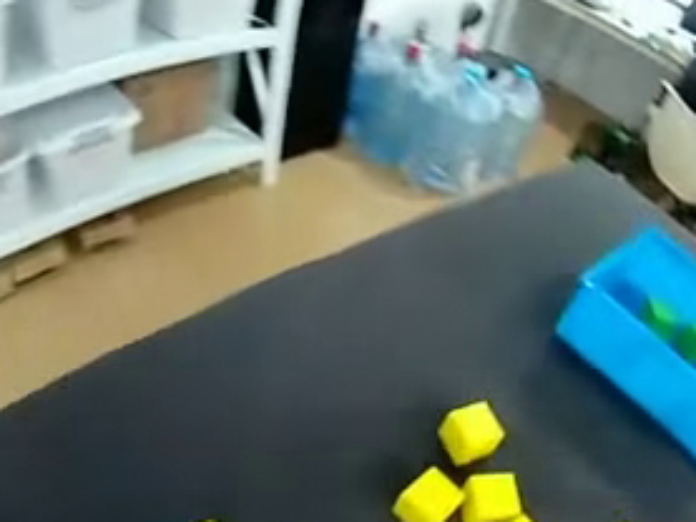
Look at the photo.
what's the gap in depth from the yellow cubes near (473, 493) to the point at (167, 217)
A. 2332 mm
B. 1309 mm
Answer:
B. 1309 mm
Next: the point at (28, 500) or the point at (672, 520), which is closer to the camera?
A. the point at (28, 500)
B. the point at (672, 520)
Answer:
A. the point at (28, 500)
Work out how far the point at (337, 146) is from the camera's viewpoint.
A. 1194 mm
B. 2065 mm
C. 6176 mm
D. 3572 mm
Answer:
B. 2065 mm
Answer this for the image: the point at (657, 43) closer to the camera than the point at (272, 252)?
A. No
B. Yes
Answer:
A. No
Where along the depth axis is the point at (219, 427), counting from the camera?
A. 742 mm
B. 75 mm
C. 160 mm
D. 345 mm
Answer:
D. 345 mm
